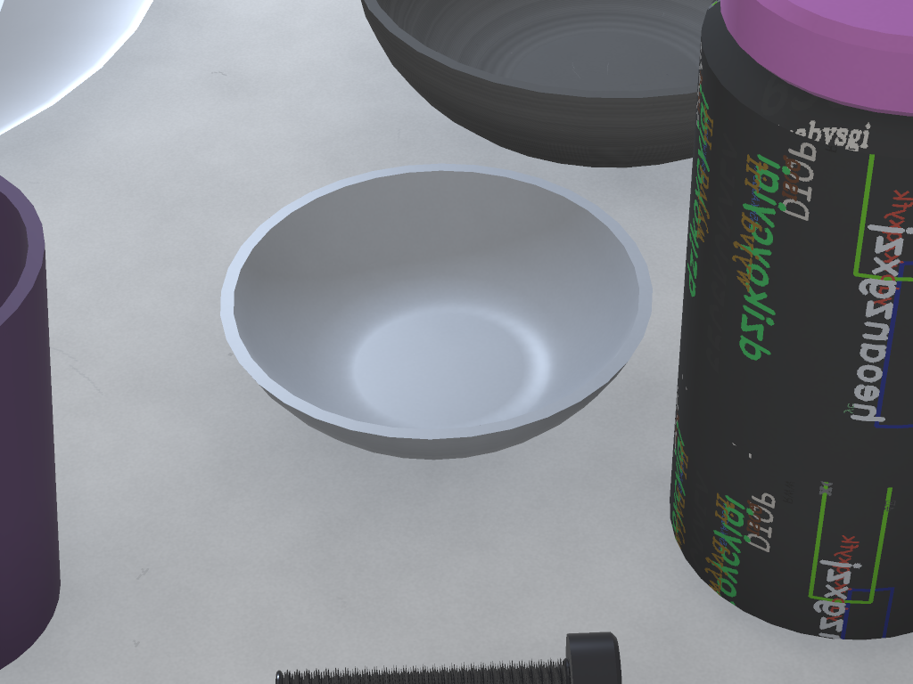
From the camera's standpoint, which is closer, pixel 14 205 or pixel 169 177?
pixel 14 205

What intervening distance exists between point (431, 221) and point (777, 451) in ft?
0.47

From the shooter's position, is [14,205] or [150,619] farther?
[150,619]

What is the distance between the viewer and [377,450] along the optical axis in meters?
0.43

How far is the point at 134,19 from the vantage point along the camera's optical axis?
0.57 meters

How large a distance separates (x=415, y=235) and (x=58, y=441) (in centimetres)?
10.0

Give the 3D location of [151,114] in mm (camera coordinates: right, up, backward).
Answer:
(-86, 64, -558)

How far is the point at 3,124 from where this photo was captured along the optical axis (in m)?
0.53

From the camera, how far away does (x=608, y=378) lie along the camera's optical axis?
43.0 centimetres

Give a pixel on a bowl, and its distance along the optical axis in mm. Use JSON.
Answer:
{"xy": [436, 308], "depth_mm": 485}

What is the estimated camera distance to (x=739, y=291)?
36.0 centimetres

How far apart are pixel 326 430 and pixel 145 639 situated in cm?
5.8

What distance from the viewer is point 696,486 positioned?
402mm

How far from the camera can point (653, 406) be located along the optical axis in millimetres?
463

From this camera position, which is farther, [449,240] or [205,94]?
[205,94]

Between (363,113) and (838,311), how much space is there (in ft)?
0.77

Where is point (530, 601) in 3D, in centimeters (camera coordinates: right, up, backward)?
(1.6, -5.5, -41.8)

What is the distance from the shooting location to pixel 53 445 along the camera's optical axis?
1.301ft
